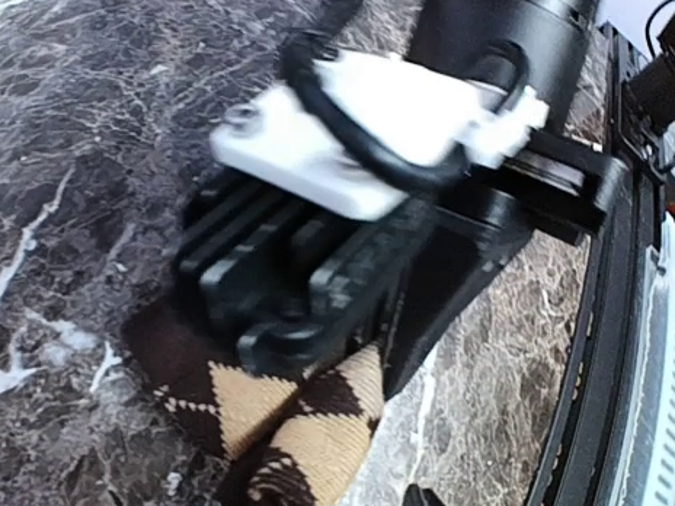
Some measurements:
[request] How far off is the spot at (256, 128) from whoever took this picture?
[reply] Maybe 8.9 centimeters.
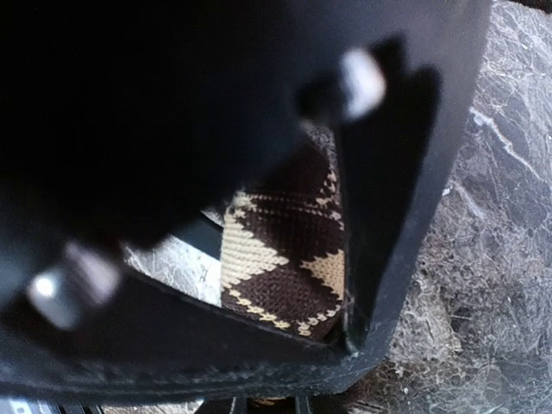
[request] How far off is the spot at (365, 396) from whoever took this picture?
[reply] Maybe 9.2 centimeters.
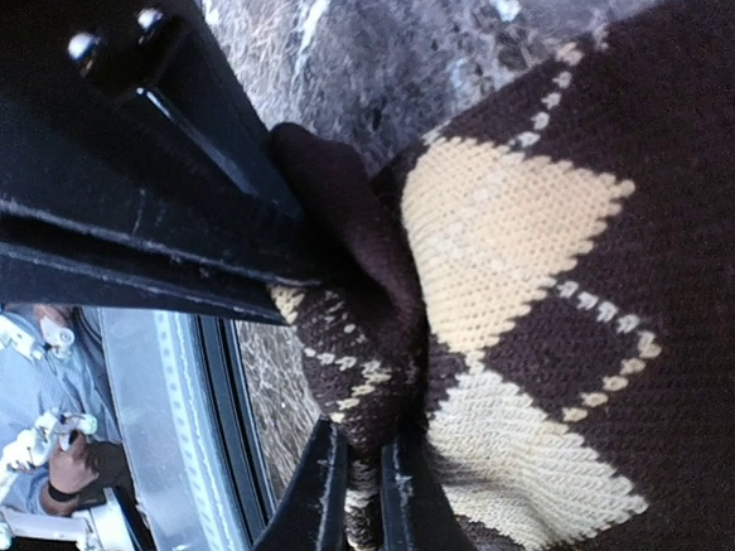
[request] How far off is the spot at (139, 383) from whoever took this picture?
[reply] Maybe 33.6 centimeters.
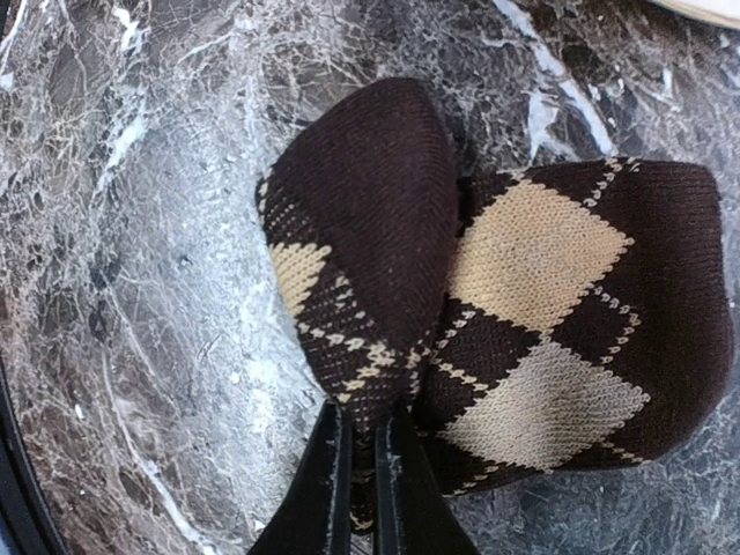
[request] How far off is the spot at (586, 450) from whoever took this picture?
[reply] Maybe 7.6 centimeters.
